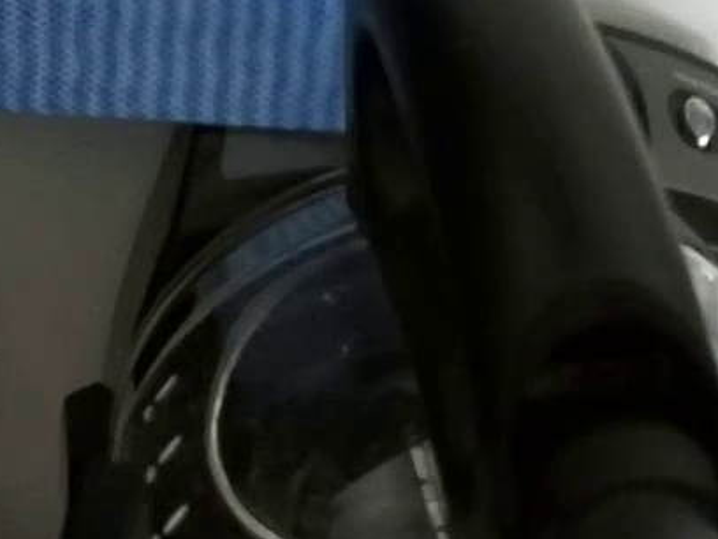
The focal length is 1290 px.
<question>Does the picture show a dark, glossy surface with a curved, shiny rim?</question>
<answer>Yes, there is a dark, glossy surface with a curved, shiny rim.</answer>
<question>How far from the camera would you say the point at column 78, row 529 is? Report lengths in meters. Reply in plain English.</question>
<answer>It's about 0.134 meters away.</answer>
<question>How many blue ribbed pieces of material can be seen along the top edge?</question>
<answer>There is one blue ribbed piece of material.</answer>
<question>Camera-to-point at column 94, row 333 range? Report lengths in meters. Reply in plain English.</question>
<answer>About 0.363 meters from the camera.</answer>
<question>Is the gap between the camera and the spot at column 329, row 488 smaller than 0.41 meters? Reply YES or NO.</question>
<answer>YES.</answer>
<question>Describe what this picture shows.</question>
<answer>It is a dim, blurry close-up of a large black curved object in front of a dark, glossy rounded surface with a pale rim, with blue ribbed material at the top left and a grey panel at the top right.</answer>
